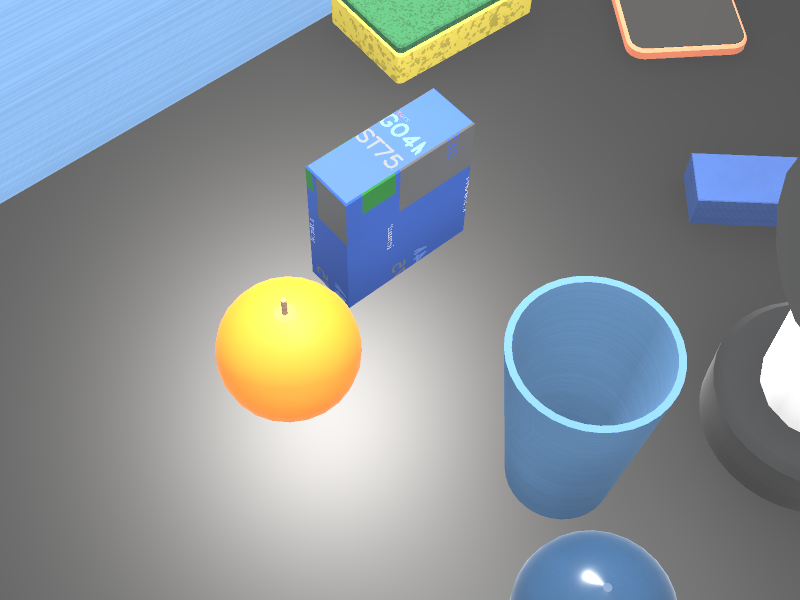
Next, the distance between the spot at pixel (412,235) and the box at (389,196). Roughly is fine.
46 millimetres
Next, the distance between the cup at (584,378) and the spot at pixel (41,509). Roughly is fine.
247 millimetres
Next, the distance between the spot at pixel (435,350) and the spot at pixel (722,452). Roughly is fine.
141 millimetres
Next, the distance between the spot at pixel (565,233) and the spot at pixel (353,339). Roughly is fine.
149 millimetres
The box at (389,196) is less than 210 millimetres from camera, true? Return a boolean.
false
